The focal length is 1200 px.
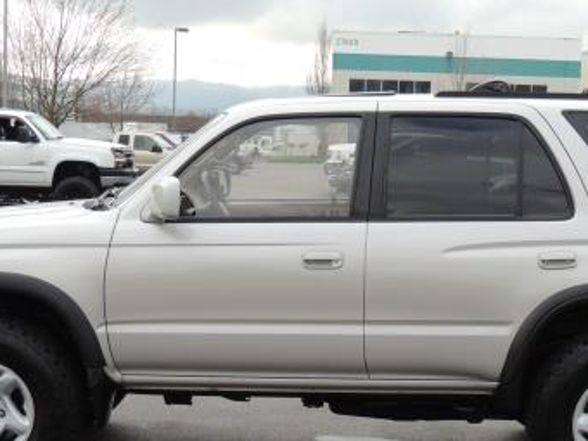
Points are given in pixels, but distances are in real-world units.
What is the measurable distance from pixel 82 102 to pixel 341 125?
39088 millimetres

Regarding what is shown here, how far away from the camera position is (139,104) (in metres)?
52.2

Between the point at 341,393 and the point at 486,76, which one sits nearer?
the point at 341,393

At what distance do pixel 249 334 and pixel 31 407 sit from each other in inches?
42.9

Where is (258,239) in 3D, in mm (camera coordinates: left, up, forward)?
(161, -87, 5512)

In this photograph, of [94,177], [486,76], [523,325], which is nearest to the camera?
[523,325]

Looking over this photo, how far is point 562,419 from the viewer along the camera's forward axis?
17.7ft

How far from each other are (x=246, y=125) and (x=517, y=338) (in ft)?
5.30

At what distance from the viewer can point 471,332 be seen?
5391 millimetres

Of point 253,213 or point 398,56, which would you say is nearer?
point 253,213

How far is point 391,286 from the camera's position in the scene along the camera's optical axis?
5.41 metres

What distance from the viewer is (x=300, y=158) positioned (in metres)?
5.75

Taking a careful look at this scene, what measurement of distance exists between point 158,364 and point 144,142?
36.0 metres

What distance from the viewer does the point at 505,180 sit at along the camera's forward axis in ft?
18.2

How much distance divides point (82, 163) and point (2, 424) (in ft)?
58.4

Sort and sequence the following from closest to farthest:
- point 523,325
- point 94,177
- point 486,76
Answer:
point 523,325, point 94,177, point 486,76

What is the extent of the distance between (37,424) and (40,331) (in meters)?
0.45

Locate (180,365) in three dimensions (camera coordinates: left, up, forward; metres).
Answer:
(0.52, -0.67, 5.57)

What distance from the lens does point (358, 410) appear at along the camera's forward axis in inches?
223

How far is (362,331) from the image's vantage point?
5429mm

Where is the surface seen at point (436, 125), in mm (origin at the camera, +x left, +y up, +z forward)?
(-672, 448, 5675)

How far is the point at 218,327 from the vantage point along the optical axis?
5.50 m

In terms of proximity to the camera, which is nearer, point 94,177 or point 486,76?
point 94,177
